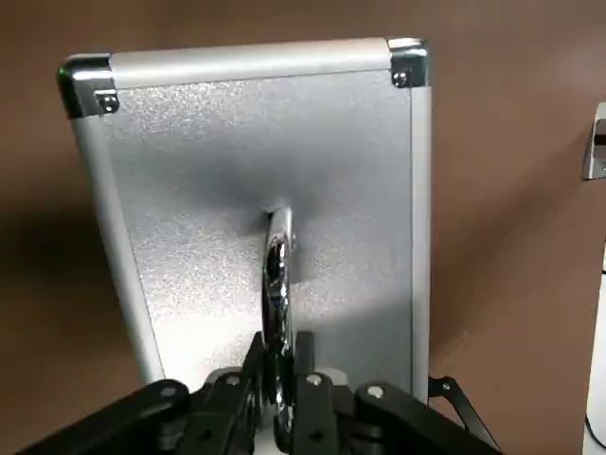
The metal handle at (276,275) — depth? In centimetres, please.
13.1 cm.
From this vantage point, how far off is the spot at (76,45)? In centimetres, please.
26.3 cm.
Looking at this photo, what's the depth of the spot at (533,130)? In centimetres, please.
35.2 cm.
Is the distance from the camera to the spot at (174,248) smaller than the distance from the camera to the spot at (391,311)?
Yep.
